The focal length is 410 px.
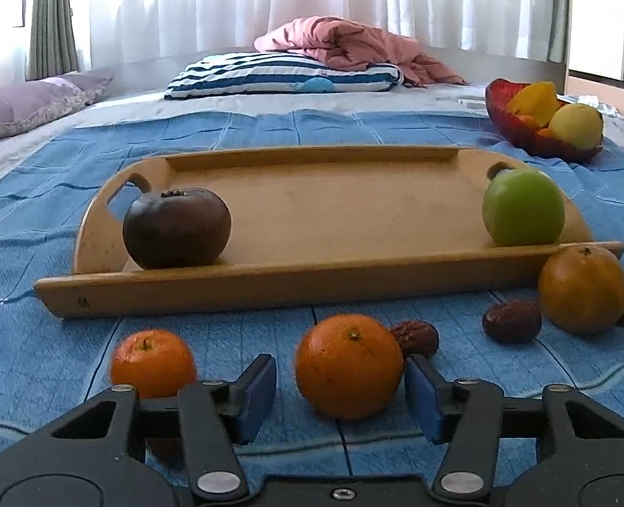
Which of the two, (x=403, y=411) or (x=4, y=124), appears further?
(x=4, y=124)

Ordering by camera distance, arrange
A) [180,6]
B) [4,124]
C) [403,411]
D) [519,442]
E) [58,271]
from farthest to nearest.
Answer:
[180,6] > [4,124] > [58,271] > [403,411] > [519,442]

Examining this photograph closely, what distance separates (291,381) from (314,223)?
15.5 centimetres

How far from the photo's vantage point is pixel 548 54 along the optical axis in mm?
1588

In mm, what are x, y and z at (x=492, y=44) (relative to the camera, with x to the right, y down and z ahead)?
(798, -957, 1583)

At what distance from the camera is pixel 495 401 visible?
3.36 inches

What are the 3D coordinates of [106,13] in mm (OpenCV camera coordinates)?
(-894, -1020, 1394)

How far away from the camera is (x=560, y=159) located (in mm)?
521

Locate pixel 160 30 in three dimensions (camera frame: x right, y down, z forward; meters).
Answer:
(-0.648, -0.925, 1.473)

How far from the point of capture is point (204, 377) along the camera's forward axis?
172mm

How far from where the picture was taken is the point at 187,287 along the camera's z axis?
20.7 centimetres

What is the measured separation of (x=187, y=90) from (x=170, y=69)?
0.56 m

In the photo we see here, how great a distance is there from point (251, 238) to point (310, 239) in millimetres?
41

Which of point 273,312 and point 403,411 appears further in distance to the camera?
point 273,312

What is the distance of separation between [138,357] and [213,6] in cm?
171.4

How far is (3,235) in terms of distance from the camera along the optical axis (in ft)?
1.00

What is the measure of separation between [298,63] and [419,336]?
113.5 cm

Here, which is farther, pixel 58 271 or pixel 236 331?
pixel 58 271

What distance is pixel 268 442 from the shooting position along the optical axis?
0.463 ft

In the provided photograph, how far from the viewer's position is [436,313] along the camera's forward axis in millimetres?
212

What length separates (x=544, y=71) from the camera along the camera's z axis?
5.369ft

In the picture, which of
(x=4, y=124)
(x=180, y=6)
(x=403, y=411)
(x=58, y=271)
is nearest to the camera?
(x=403, y=411)

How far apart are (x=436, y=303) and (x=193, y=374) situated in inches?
5.28
